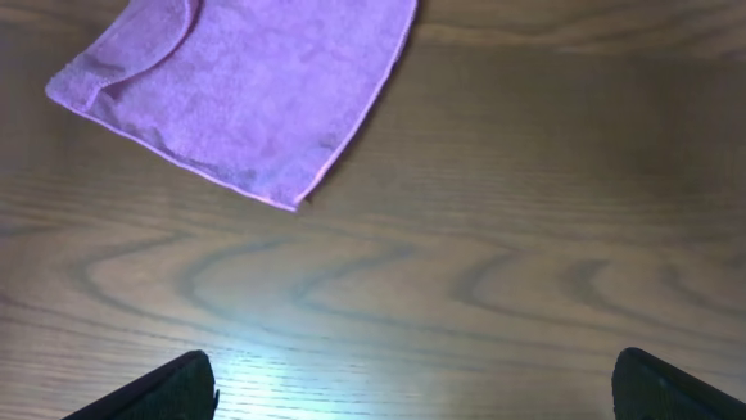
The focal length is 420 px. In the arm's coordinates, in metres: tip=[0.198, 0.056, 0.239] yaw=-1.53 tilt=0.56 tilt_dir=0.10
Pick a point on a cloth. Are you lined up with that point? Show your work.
Cloth: pixel (235, 82)
Spot straight below the gripper: (418, 311)
Error right in the picture ≈ -0.162 m
Error up in the picture ≈ 0.198 m
Picture right, in the arm's axes = (cos(yaw), sin(yaw)) = (cos(-1.53), sin(-1.53)) = (0.041, -0.999)
Picture up, in the arm's axes = (-sin(yaw), cos(yaw)) = (0.999, 0.041)
Move = error right · picture right + error up · picture up = -0.162 · (0.041, -0.999) + 0.198 · (0.999, 0.041) = (0.191, 0.170) m
Target = tip + move = (0.198, 0.056) + (0.191, 0.170) = (0.389, 0.226) m
Length of the move = √(0.191² + 0.170²) = 0.256 m
Lined up (within 0.02 m)? 0.256 ≥ 0.02, so no
